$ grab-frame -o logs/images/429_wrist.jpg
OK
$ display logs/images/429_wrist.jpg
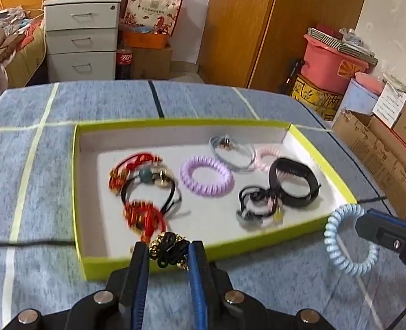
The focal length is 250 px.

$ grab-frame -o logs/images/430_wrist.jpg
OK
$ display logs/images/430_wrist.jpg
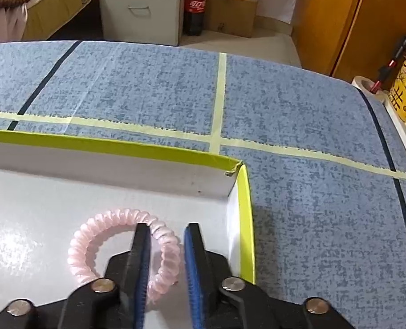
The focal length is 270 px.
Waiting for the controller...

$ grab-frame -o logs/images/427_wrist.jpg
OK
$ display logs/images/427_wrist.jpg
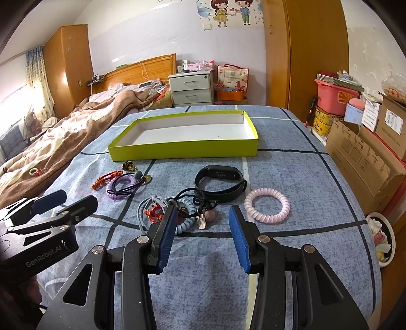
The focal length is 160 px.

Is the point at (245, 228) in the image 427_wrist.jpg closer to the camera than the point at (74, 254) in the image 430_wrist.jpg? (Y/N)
Y
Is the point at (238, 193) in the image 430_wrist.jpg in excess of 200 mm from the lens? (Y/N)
N
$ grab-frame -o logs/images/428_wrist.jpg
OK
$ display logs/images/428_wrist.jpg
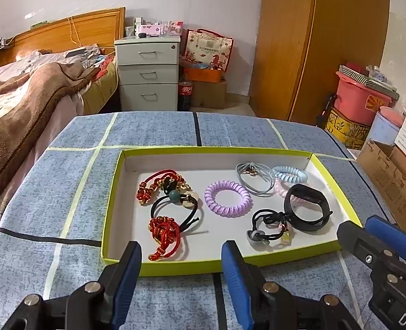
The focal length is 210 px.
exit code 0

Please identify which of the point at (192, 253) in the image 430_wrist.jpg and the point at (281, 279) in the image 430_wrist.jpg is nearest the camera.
point at (192, 253) in the image 430_wrist.jpg
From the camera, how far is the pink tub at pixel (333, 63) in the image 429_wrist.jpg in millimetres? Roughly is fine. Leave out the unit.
933
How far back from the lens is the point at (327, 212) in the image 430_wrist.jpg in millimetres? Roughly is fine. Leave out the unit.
161
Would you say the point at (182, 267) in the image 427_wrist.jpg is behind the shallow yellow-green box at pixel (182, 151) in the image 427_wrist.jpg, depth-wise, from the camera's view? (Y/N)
N
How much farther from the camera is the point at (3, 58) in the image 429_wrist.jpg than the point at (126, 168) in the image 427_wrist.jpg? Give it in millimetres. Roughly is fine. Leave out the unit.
404
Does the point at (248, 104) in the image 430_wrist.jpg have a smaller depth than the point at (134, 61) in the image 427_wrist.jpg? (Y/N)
Y
